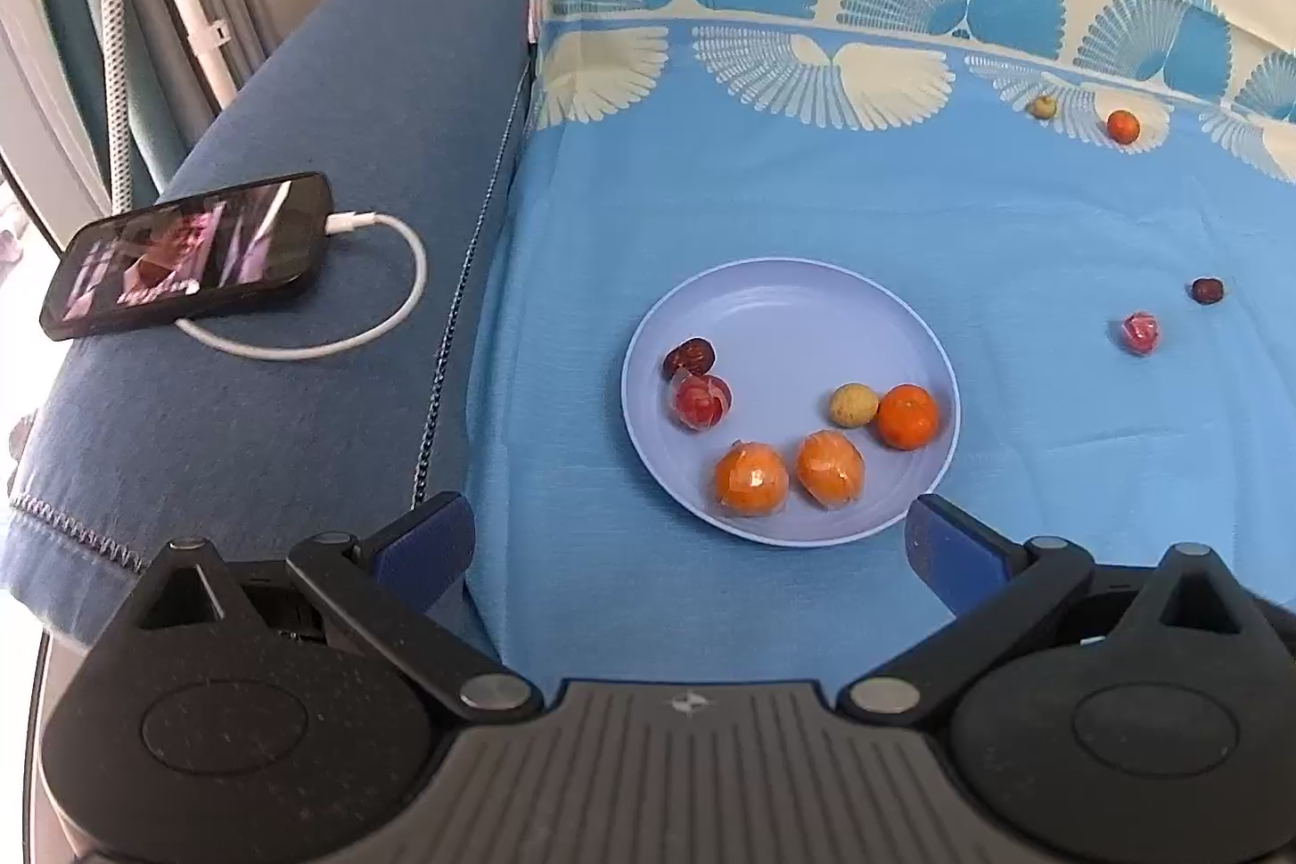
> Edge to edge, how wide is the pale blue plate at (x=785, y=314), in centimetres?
Roughly 20.0 cm
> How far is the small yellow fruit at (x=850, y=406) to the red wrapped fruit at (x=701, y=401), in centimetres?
Roughly 8.7 cm
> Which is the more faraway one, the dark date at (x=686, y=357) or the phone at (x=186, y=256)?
The dark date
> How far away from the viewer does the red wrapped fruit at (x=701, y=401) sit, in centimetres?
Roughly 36.9 cm
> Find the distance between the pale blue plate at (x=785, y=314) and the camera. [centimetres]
Roughly 43.3 cm
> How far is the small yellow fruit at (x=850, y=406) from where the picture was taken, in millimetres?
Roughly 376 mm
